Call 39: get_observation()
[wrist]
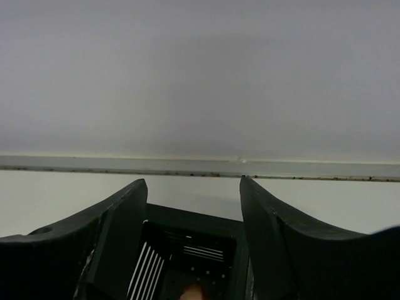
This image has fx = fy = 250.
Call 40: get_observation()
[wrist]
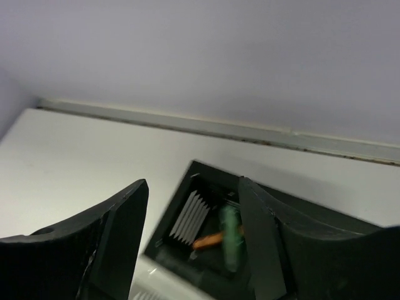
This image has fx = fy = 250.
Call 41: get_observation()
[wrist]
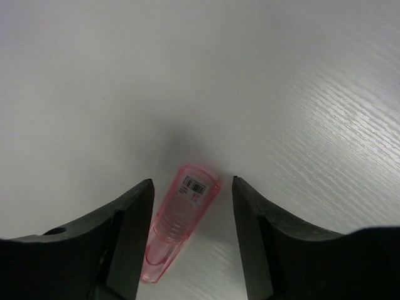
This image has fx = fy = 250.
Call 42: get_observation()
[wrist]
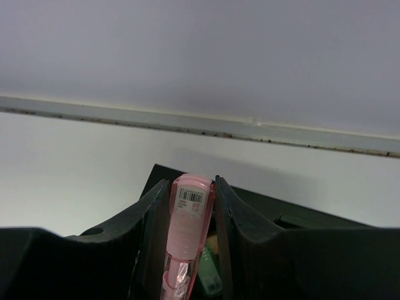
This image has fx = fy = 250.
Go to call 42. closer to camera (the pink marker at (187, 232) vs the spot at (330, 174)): the pink marker at (187, 232)
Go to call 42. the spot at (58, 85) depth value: 15.6 in
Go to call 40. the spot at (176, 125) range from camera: 18.2 in
